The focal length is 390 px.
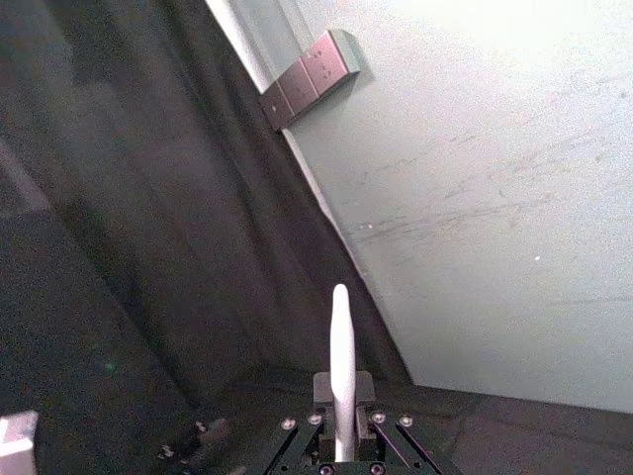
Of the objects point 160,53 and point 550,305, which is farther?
point 160,53

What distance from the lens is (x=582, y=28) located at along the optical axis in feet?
1.665

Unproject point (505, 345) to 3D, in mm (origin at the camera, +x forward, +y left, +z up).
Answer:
(798, -392, -221)

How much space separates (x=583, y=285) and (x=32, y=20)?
3.717 feet

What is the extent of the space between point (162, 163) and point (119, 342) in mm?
395

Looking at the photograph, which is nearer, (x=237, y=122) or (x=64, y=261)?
(x=64, y=261)

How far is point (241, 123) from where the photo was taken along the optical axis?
3.030 feet

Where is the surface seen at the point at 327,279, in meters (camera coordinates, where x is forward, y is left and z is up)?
(0.974, -0.030, -0.102)

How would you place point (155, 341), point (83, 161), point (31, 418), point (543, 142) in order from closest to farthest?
point (31, 418) → point (543, 142) → point (83, 161) → point (155, 341)

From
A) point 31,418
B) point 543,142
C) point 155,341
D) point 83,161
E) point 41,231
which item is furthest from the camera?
point 155,341

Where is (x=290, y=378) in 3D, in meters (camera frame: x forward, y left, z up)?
(0.794, 0.052, -0.286)

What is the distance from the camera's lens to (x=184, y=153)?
88.6cm

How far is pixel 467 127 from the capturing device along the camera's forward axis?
26.06 inches

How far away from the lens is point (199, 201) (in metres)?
0.899

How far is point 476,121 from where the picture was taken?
2.126ft

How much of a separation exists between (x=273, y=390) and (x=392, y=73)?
2.137 ft

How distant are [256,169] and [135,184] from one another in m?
0.272

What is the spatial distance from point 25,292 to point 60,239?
11.4 centimetres

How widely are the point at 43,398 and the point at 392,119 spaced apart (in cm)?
85.1

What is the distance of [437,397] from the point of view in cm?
51.2

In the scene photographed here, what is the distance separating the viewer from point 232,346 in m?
0.933

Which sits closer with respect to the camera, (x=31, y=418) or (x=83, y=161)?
(x=31, y=418)

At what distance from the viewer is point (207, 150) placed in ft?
2.971
